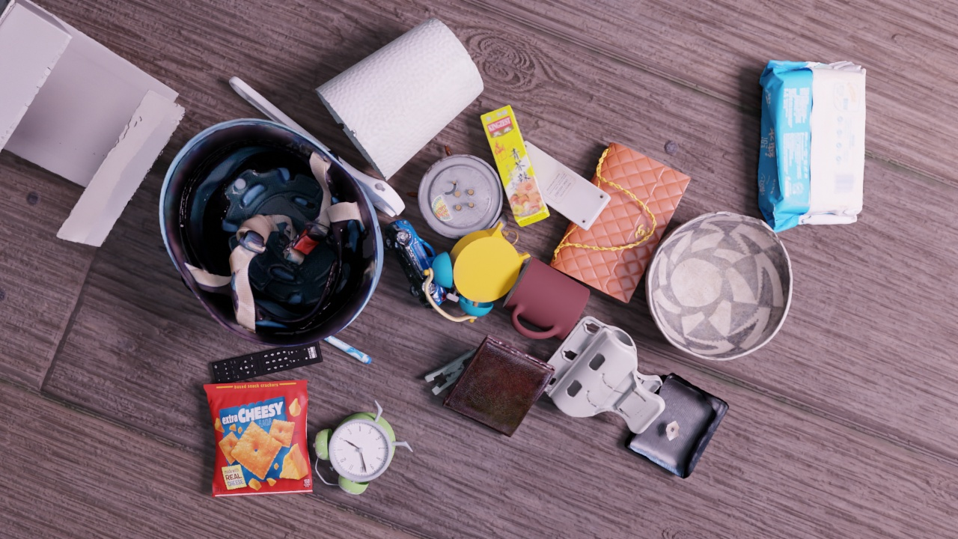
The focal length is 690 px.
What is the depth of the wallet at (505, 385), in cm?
85.3
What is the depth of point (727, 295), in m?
0.80
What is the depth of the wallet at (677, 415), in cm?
87.7
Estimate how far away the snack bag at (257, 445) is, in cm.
87.2
